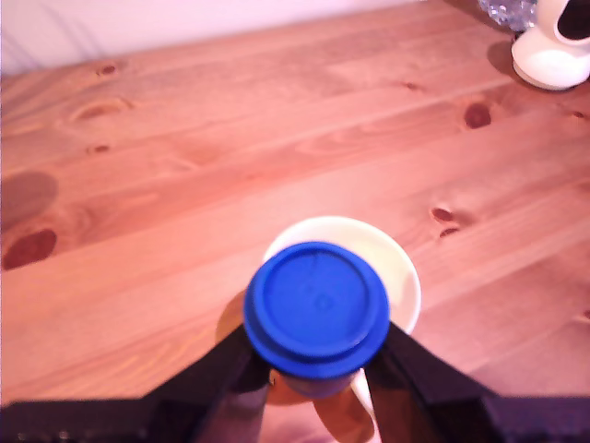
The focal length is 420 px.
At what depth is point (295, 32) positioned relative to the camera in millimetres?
491

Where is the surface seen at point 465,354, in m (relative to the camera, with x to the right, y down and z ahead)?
(0.110, 0.086, 0.270)

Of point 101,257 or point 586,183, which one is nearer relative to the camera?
point 101,257

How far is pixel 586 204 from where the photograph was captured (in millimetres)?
357

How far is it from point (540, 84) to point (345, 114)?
22.1cm

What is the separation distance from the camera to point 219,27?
1.535ft

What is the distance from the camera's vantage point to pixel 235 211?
327mm

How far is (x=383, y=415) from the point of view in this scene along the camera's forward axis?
10.4cm

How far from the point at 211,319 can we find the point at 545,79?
41.7 centimetres

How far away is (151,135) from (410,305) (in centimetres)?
27.4

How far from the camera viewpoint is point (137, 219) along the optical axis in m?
0.317

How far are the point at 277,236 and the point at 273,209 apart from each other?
0.026 m

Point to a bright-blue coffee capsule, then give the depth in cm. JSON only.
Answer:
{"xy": [316, 309], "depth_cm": 9.0}

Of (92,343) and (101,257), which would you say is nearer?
(92,343)

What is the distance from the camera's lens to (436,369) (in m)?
0.088

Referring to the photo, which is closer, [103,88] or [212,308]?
[212,308]

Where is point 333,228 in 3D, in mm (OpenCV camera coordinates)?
(22, 4, 234)

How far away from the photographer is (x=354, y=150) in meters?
0.377
